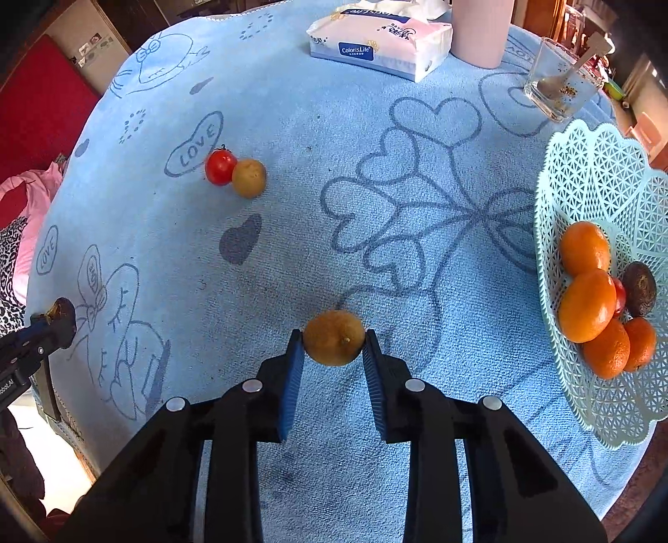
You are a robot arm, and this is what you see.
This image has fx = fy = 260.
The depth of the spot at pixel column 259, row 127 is 19 centimetres.
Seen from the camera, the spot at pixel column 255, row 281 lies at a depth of 15 centimetres.
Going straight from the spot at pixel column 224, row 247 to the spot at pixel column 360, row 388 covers 12 centimetres.
